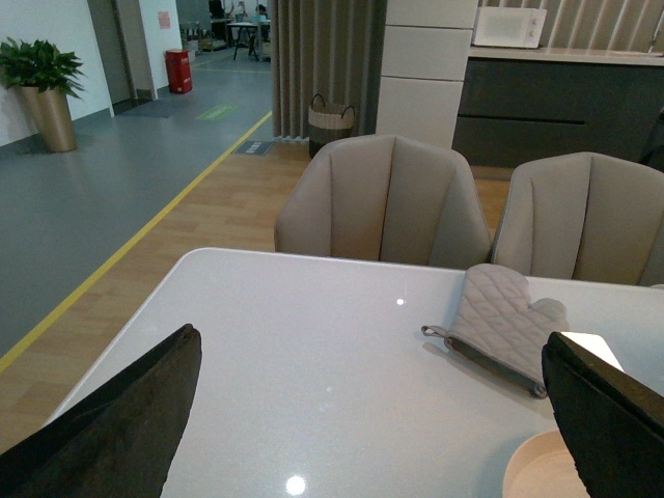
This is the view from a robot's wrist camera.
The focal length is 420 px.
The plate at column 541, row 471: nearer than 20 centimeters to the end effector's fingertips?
no

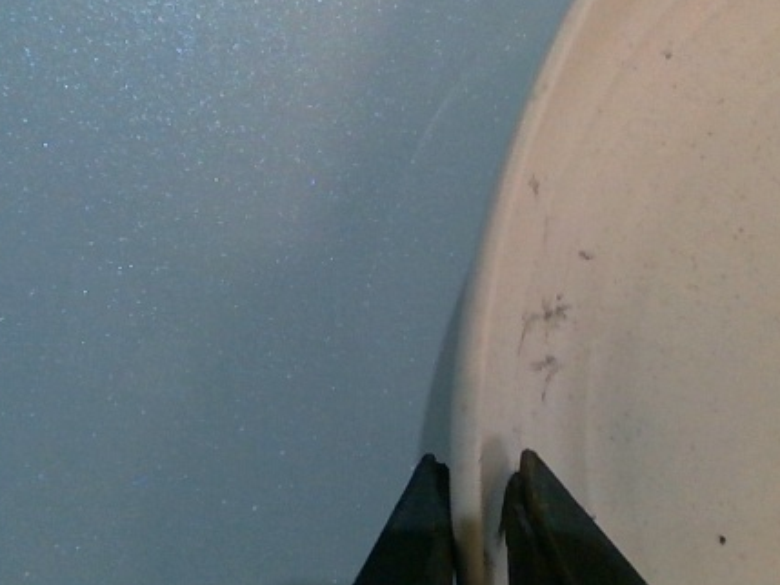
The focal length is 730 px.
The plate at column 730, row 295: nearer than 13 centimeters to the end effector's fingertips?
yes

